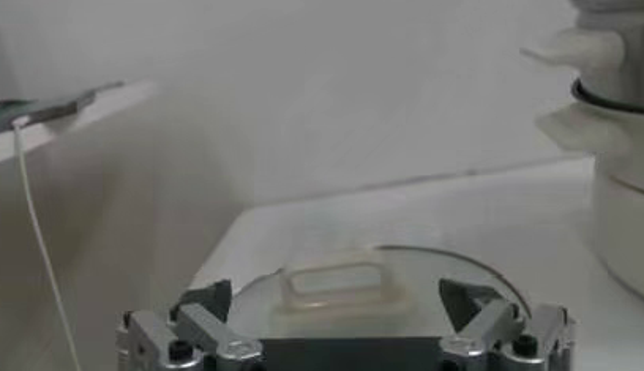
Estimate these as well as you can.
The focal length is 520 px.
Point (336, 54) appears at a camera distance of 0.69 meters.
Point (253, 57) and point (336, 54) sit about 0.12 meters from each other.
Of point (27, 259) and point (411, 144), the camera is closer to point (411, 144).
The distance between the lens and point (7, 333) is 0.94 meters.
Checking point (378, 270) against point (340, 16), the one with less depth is point (378, 270).
